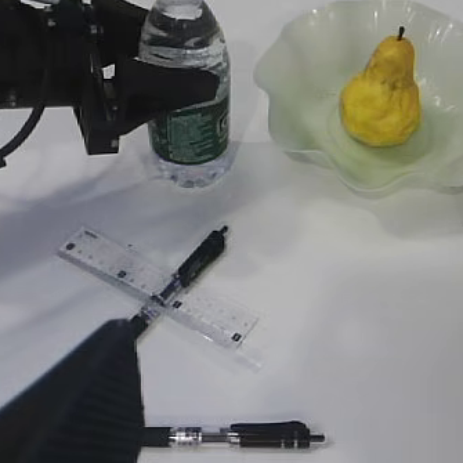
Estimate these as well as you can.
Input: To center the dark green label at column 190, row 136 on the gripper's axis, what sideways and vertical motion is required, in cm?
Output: 8.0cm left, 9.2cm down
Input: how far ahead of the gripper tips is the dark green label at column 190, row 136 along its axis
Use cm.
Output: 36.5cm
